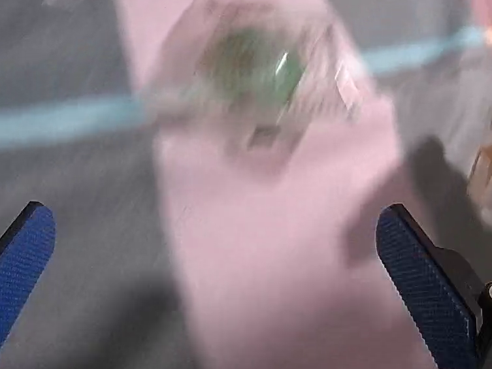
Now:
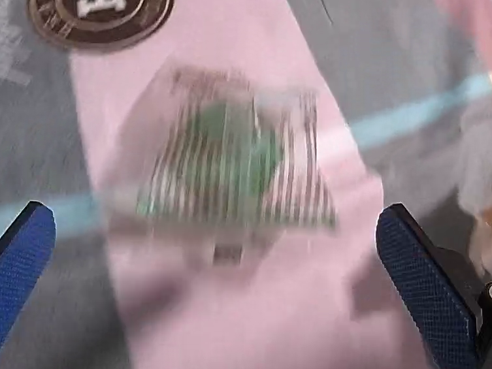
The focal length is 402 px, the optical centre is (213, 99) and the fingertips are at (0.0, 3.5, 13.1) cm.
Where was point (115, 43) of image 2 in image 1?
out of view
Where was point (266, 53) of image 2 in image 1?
out of view
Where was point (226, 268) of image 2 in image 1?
[259, 157]
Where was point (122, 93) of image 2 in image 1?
[161, 17]
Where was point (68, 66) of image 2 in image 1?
out of view
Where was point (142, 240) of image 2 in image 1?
[184, 131]
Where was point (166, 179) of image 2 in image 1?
[204, 84]
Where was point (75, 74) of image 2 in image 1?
[118, 2]
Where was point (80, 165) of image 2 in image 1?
[126, 71]
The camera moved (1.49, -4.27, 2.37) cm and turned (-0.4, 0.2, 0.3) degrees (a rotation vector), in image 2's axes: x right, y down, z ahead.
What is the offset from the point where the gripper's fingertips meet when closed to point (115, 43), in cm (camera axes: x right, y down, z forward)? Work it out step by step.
In image 1: out of view, so can't triangulate
Depth by eye: about 20.1 cm
Right of the camera = (x - centre x) * depth / focal length = (115 - 213) * 20.1 / 402 = -4.9 cm
Down from the camera = (y - centre y) * depth / focal length = (43 - 99) * 20.1 / 402 = -2.8 cm
Offset = (right, down, depth) - fingertips = (-4.9, -2.8, 20.1) - (0.0, 3.5, 13.1) = (-4.9, -6.3, 7.0) cm
Would the fingertips close on that exact spot? no
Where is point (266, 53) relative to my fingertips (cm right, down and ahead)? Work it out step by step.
In image 1: out of view, so can't triangulate
Depth by eye: about 21.9 cm
Right of the camera = (x - centre x) * depth / focal length = (266 - 213) * 21.9 / 402 = 2.9 cm
Down from the camera = (y - centre y) * depth / focal length = (53 - 99) * 21.9 / 402 = -2.5 cm
Offset = (right, down, depth) - fingertips = (2.9, -2.5, 21.9) - (0.0, 3.5, 13.1) = (2.9, -6.0, 8.8) cm
Would the fingertips close on that exact spot? no
